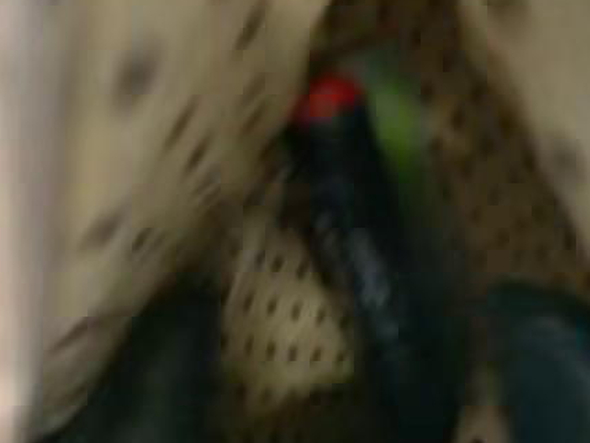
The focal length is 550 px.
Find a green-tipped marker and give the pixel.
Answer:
[400, 125]

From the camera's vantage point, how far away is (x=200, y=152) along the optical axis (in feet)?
0.20

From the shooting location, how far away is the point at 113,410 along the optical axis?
57mm

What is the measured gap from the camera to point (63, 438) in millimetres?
54

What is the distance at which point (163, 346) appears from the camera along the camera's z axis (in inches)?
2.48

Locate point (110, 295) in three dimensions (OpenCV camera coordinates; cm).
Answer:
(-1.9, 0.8, 5.7)

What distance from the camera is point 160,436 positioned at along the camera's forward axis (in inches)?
2.17

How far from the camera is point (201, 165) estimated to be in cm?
6.4

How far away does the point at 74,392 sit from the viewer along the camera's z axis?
57 millimetres

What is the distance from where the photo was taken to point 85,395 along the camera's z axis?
59 mm

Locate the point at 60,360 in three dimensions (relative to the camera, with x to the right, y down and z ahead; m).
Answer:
(-0.023, 0.014, 0.053)
